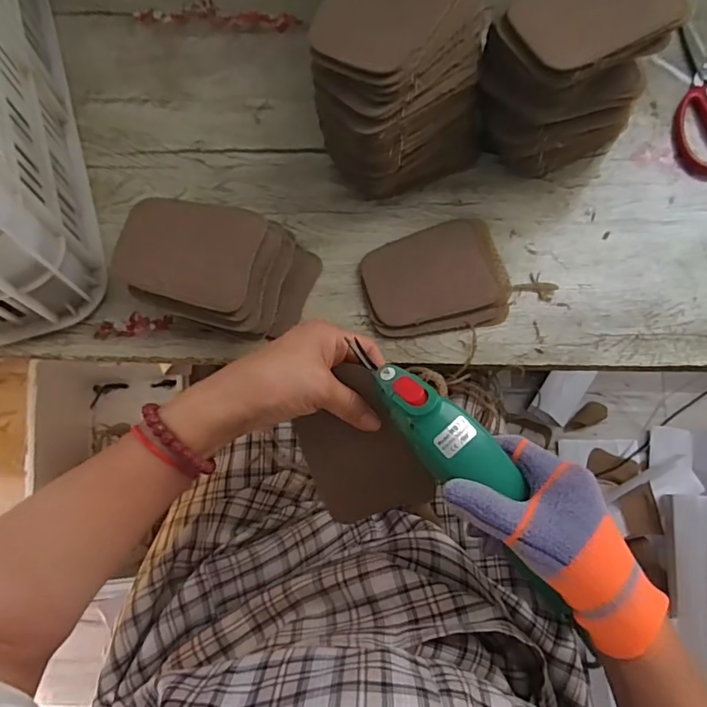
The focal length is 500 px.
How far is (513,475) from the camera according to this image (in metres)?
0.306

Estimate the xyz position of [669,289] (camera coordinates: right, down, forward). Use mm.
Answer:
(305, -58, 476)

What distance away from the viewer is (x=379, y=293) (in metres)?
0.473

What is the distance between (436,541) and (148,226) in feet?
1.169

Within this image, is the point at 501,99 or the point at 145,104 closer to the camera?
the point at 501,99

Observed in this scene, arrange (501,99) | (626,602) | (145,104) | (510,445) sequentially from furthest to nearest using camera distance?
(145,104)
(501,99)
(510,445)
(626,602)

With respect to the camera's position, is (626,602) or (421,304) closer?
(626,602)

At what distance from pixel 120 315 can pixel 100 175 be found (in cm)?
14.9

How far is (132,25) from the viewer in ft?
1.985

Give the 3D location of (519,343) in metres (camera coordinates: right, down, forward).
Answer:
(0.156, -0.006, 0.460)

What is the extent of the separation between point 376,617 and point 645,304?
378 mm

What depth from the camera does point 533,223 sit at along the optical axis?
0.501 m

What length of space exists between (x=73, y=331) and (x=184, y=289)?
0.435 ft

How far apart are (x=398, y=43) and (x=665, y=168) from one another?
305mm

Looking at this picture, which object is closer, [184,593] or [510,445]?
[510,445]

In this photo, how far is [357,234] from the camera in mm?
507

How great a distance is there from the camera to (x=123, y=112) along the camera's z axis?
1.868 ft

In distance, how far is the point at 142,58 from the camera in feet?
1.945

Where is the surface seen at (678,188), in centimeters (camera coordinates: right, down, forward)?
(32.8, -16.1, 51.0)

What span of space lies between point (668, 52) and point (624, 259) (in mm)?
247

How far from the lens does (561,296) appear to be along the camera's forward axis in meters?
0.473

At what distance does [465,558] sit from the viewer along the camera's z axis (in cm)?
38.9

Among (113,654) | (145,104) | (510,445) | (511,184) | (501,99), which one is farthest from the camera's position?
(145,104)
